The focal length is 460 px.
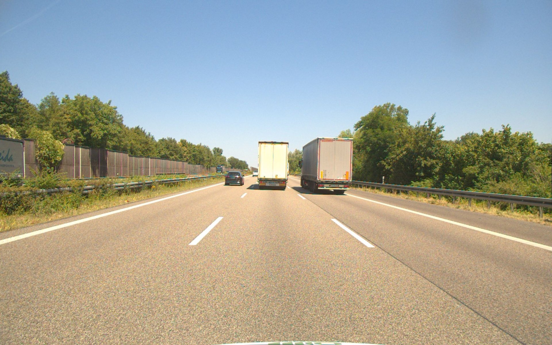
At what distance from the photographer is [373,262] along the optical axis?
7942mm

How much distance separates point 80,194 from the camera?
57.5ft

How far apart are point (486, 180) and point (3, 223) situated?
20206mm

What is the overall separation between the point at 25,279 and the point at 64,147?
61937 millimetres

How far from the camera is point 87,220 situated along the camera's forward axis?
46.4 feet

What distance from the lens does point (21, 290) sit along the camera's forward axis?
593 cm

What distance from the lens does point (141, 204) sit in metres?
20.6

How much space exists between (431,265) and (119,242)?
6.31m

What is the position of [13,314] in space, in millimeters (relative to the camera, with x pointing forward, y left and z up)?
(4928, 2838, -1460)

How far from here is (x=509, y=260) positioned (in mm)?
8294

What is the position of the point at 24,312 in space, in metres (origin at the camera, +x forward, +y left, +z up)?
(4.99, 2.75, -1.47)

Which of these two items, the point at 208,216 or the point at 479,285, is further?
the point at 208,216

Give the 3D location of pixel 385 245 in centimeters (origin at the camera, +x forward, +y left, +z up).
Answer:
(983, -223, -153)

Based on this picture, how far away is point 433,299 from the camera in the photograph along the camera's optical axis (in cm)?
567

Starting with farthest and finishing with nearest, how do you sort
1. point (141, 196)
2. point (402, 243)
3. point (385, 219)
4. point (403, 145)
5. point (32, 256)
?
point (403, 145) > point (141, 196) > point (385, 219) > point (402, 243) > point (32, 256)

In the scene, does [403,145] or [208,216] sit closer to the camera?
[208,216]

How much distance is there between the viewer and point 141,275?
22.6 feet

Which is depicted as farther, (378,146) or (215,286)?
(378,146)

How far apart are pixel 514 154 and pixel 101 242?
2361 centimetres

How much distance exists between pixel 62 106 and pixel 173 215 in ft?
225

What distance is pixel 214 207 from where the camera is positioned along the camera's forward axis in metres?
19.6

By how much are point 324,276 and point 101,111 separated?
7802 centimetres

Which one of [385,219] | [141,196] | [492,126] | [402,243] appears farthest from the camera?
[492,126]
